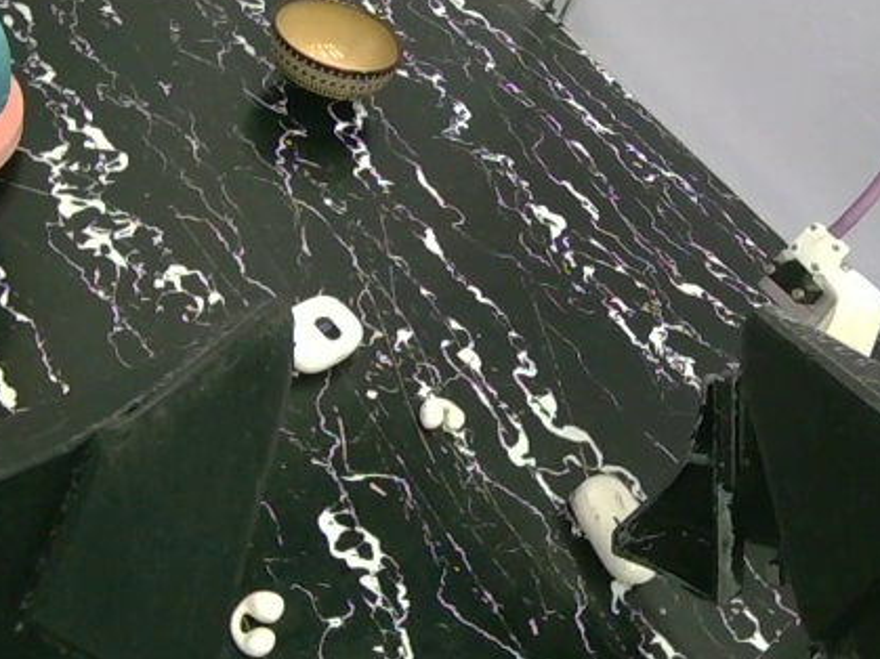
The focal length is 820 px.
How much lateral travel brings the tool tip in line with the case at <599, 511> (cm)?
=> Right 4.6 centimetres.
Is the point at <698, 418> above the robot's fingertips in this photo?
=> No.
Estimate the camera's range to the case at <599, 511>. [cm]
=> ~49.6 centimetres.
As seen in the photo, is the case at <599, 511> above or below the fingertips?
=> Below.
